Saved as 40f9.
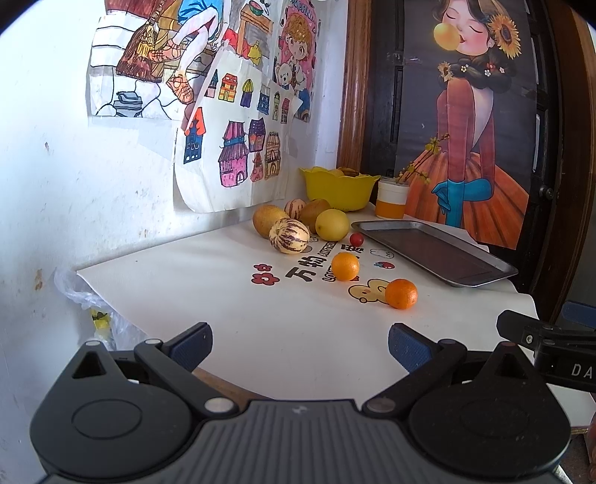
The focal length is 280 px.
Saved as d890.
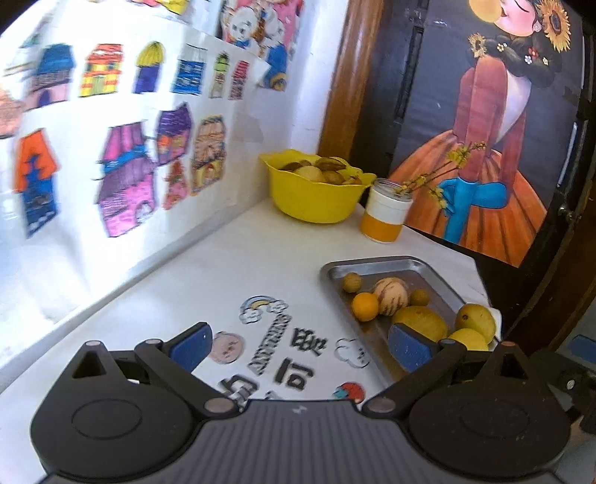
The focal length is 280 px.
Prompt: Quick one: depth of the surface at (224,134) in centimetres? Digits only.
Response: 34.7

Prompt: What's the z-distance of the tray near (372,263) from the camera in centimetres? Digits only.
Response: 40.2

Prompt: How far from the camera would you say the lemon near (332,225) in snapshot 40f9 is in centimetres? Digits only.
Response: 42.9

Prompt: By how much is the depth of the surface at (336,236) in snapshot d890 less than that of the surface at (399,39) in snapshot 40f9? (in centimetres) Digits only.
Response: 26.5

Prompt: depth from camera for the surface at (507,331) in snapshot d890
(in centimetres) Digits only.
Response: 88.6

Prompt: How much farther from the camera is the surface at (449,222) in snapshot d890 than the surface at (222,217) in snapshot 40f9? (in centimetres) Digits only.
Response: 33.5

